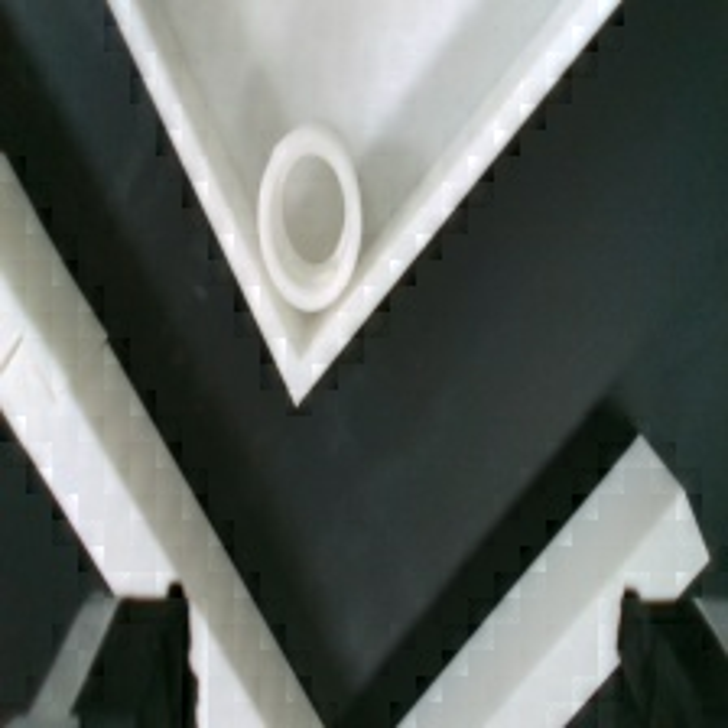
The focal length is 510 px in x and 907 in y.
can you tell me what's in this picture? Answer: a white ring-shaped object sits in the corner of a white tray on a dark surface, with long white pieces below it and gripper fingers at the bottom edge.
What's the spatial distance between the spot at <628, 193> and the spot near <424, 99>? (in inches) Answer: 3.1 in
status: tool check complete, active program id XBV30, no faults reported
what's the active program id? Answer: the active program id is XBV30.
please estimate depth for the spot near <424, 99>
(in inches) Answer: 7.2 in
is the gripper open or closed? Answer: open
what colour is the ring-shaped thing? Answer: white
